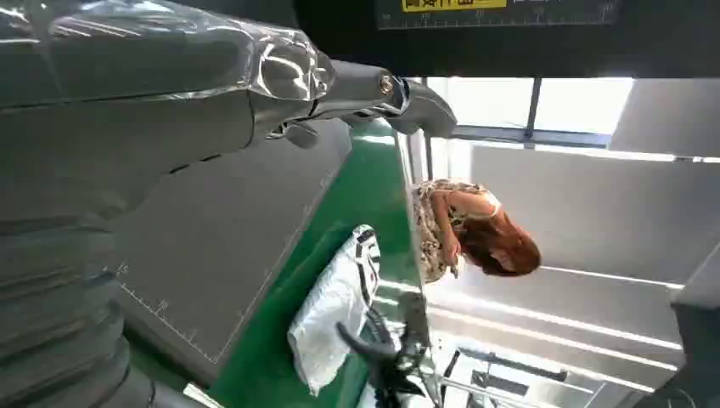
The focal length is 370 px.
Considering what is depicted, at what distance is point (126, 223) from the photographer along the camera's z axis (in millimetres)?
240

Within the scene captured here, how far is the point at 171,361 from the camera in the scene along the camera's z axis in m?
0.28

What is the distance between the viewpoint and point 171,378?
301 millimetres

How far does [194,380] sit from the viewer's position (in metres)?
0.31
